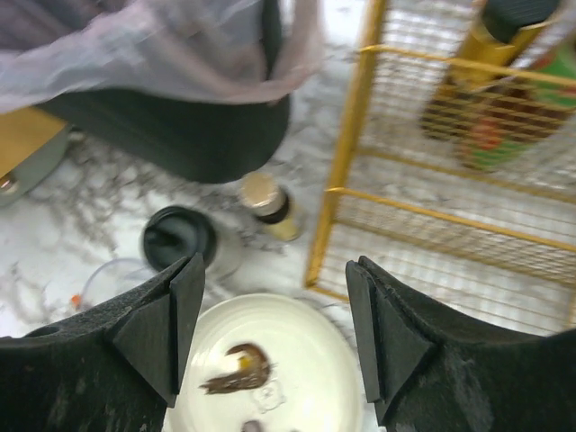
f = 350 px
Depth comparison of point (91,65) and point (405,386): the farther is point (91,65).
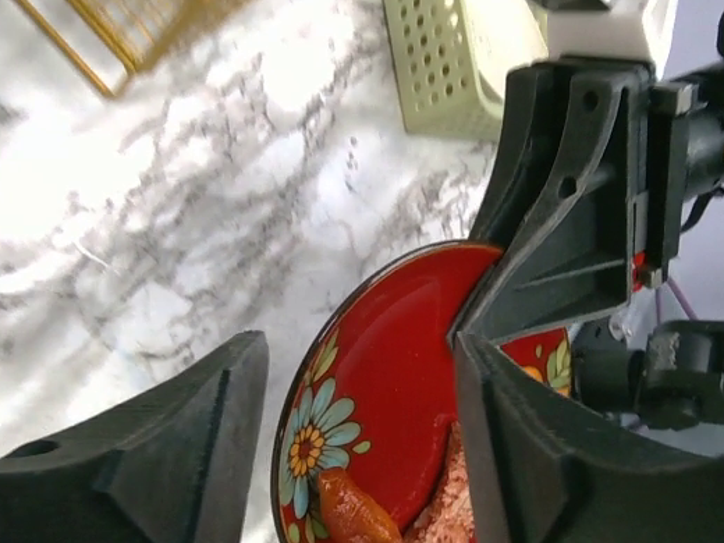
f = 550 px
Depth comparison of point (533,297) and point (270,238): the farther is point (270,238).
